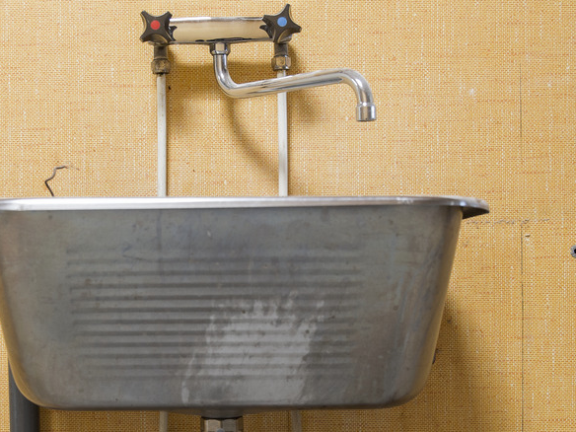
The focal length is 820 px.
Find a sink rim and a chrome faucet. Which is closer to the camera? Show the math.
Sink rim: pixel (208, 203), depth ~ 84.2 cm
Chrome faucet: pixel (248, 33), depth ~ 108.8 cm
Depths: 84.2 < 108.8
Closer: sink rim
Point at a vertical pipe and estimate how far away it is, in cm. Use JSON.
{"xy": [282, 141], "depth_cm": 114.5}
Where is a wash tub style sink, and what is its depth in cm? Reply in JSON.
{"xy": [221, 299], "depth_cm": 84.6}
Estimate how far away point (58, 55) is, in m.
1.15
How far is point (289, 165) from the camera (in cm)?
115.7
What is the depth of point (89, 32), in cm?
115.2
